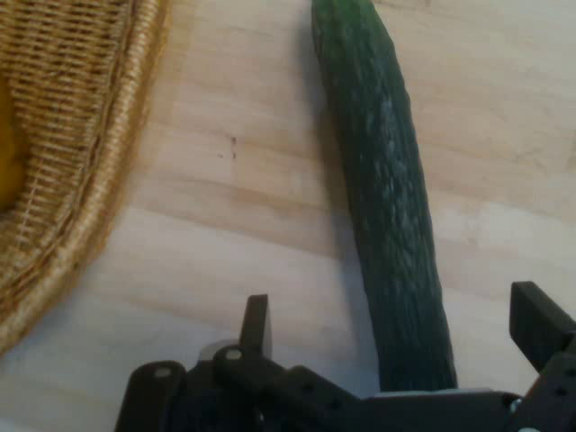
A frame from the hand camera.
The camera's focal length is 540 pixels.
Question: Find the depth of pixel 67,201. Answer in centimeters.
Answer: I'd estimate 27.2 cm.

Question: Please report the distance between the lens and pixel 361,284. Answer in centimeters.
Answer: Its depth is about 27.7 cm.

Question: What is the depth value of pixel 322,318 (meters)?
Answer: I'd estimate 0.275 m.

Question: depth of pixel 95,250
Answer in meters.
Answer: Looks like 0.264 m.

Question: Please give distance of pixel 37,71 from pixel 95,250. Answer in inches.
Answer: Looks like 4.0 in.

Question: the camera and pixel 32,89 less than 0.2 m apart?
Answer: no

